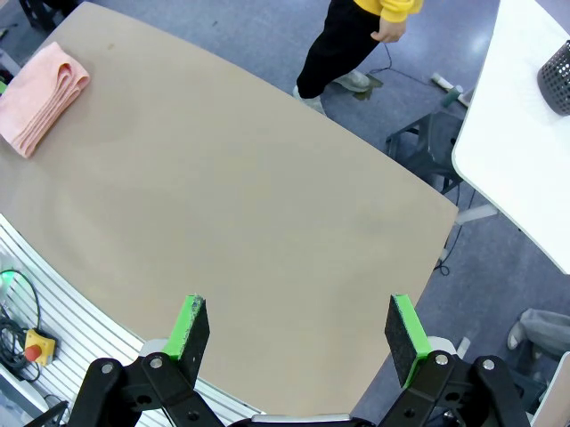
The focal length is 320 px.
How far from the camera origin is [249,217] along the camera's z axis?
0.63 m

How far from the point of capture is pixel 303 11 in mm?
1723

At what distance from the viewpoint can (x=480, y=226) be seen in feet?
5.44

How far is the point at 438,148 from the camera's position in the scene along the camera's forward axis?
4.028 feet

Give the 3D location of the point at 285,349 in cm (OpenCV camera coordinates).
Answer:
(-0.2, 25.5, 60.1)

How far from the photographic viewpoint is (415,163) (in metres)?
1.33

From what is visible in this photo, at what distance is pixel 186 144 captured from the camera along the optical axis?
2.090 ft

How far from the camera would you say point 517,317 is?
5.286 ft

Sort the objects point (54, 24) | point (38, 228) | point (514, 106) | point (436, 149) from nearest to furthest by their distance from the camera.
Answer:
point (38, 228), point (514, 106), point (436, 149), point (54, 24)

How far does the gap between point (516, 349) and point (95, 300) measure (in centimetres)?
222.9

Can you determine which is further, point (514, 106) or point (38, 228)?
point (514, 106)

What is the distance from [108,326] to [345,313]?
575 mm

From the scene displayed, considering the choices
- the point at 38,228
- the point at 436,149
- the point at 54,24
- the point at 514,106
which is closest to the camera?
the point at 38,228

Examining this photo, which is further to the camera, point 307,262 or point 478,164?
point 478,164

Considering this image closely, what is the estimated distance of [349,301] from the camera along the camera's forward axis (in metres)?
0.63

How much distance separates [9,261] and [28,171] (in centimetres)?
31.1

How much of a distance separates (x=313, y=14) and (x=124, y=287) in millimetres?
1891

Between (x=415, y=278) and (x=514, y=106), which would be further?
(x=514, y=106)

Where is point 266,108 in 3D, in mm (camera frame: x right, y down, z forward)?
(-42, -242, 669)

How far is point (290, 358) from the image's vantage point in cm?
59.9

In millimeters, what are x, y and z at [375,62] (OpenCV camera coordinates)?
(545, -964, 1762)

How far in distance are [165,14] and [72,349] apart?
1.91 metres

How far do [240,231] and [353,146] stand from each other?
303mm
